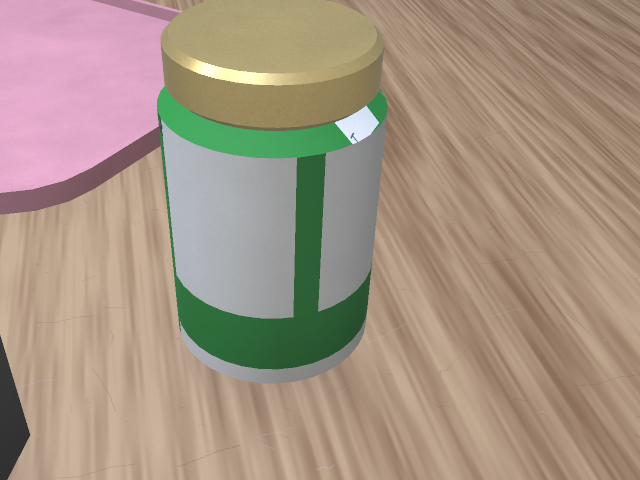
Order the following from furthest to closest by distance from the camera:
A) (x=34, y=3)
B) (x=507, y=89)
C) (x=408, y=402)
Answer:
(x=34, y=3) > (x=507, y=89) > (x=408, y=402)

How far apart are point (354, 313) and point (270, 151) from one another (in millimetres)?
69

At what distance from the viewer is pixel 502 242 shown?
0.992 ft

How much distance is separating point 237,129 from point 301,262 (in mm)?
41

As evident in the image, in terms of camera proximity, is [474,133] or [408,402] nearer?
[408,402]

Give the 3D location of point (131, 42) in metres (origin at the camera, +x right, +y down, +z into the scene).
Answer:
(-0.110, -0.115, 0.440)

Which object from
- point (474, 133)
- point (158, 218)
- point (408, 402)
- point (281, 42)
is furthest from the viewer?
point (474, 133)

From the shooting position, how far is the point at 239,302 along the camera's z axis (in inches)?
8.33

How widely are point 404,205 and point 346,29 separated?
13.3cm

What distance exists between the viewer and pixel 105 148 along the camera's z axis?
34.3 cm

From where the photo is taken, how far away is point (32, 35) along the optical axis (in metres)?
0.443

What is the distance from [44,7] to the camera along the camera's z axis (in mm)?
479

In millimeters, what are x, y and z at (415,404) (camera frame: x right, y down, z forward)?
(30, 51, 233)

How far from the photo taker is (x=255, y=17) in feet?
0.661

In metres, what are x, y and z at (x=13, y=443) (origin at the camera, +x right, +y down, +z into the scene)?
(-0.084, 0.056, 0.207)

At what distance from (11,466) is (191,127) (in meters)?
0.106

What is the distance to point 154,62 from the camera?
0.419 m

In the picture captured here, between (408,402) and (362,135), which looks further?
(408,402)

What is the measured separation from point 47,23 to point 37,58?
0.170 feet

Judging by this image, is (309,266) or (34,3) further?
(34,3)

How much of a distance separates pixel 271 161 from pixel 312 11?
50mm

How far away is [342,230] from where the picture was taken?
20.4 cm

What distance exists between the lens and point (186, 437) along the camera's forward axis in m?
0.220
